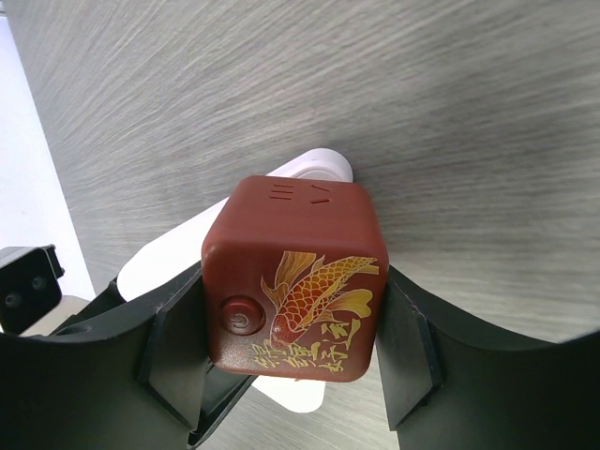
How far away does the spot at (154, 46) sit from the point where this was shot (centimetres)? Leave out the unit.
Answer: 28.0
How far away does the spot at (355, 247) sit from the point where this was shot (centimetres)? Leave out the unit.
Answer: 10.2
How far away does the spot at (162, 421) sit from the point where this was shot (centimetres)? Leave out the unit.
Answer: 8.9
